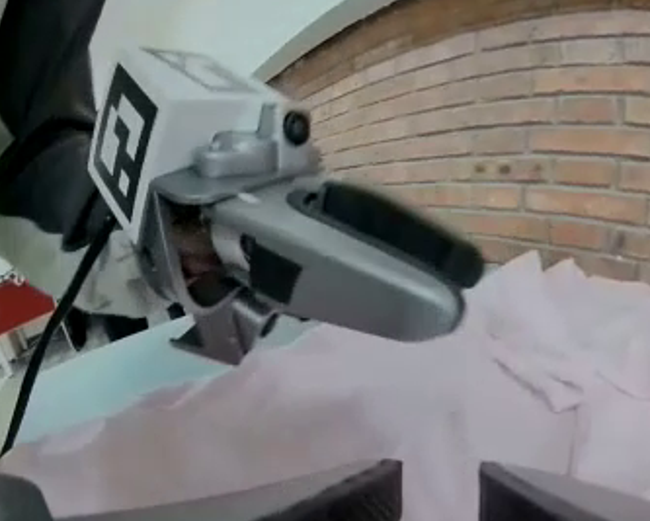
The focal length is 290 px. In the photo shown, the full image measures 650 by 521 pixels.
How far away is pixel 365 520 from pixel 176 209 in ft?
0.434

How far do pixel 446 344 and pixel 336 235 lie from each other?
211 millimetres

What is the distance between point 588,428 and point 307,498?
0.178 metres

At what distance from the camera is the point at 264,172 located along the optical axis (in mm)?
130

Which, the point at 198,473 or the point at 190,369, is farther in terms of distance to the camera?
the point at 190,369

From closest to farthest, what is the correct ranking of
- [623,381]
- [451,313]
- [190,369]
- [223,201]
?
[451,313]
[223,201]
[623,381]
[190,369]

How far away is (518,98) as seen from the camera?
485 millimetres

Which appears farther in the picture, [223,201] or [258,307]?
[258,307]

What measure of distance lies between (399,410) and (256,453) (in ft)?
0.335

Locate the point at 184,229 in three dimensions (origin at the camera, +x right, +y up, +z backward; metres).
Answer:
(-0.057, 0.013, -0.126)

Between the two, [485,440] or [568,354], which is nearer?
[485,440]

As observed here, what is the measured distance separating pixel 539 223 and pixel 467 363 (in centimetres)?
43.1

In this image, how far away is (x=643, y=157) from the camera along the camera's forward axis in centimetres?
30.1

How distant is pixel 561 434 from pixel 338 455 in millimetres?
145

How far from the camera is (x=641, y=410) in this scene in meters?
0.105

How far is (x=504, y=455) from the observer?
0.123 m

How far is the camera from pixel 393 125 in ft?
2.566

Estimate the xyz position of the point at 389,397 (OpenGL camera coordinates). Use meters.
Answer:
(0.043, -0.102, -0.202)

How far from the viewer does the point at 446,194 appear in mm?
669

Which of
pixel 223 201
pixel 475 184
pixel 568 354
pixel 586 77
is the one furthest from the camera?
pixel 475 184

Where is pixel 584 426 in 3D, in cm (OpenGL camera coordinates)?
(15.7, -10.3, -11.6)

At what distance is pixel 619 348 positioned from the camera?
17.7cm

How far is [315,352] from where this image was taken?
0.920ft
